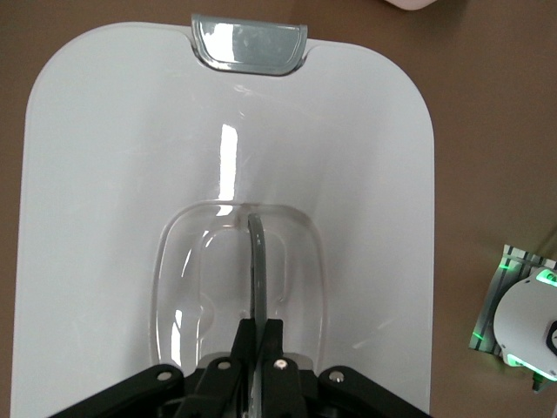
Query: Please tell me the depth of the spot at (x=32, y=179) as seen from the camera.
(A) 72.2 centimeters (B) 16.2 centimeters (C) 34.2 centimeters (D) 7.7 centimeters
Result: B
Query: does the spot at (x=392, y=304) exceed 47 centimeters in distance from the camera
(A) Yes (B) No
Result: B
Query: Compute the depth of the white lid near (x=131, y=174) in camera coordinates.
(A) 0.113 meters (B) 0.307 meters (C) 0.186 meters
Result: C
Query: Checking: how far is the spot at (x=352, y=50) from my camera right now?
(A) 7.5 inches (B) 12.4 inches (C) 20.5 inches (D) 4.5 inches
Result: A
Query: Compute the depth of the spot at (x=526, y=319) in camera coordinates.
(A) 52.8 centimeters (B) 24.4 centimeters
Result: A
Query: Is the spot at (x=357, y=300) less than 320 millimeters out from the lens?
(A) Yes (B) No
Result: A
